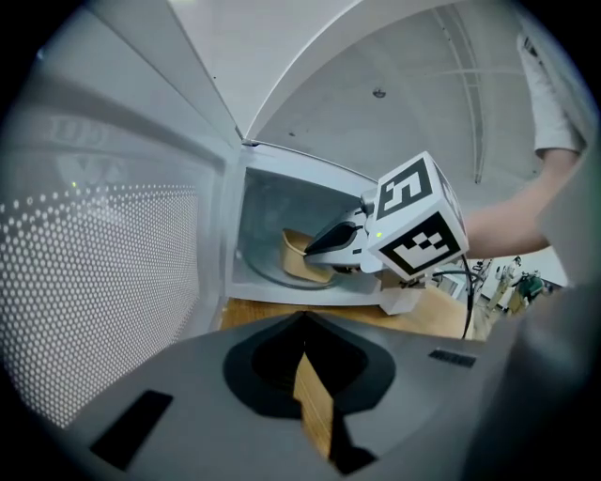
- point (292, 172) or the tan food container at (299, 253) nearer camera: point (292, 172)
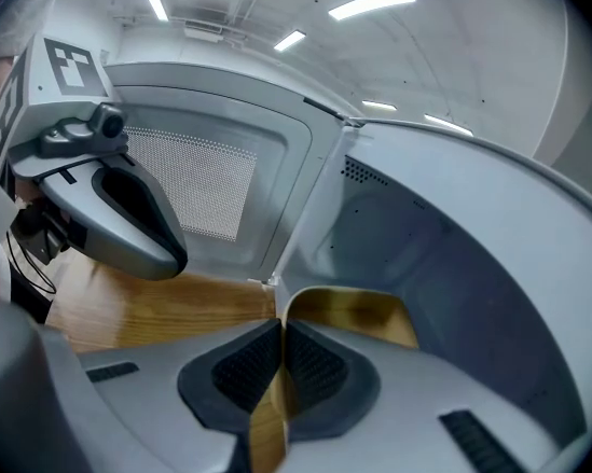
- point (146, 181) or the food container at (355, 315) nearer camera: point (146, 181)
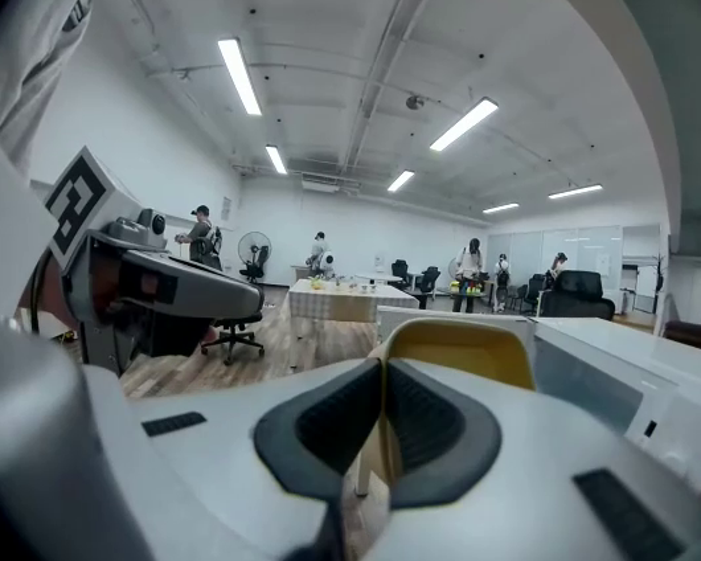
- point (214, 193) or the container at (464, 352) nearer camera: the container at (464, 352)
